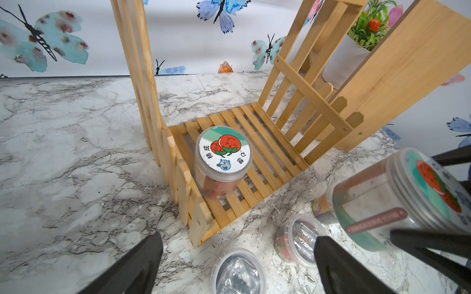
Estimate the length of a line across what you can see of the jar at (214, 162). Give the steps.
Actual size ≈ 7.6 cm
Edges: (194, 161), (250, 165)
Apparent size = √((250 - 194)² + (165 - 161)²) = 56 px
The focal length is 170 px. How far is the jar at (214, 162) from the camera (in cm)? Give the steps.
Depth = focal length · actual size / apparent size = 170 · 7.6 / 56 = 23.1 cm
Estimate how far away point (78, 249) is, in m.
0.217
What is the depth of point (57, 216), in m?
0.229
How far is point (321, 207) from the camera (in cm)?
32.0
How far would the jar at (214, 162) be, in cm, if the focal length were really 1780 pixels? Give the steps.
Depth = focal length · actual size / apparent size = 1780 · 7.6 / 56 = 241.6 cm
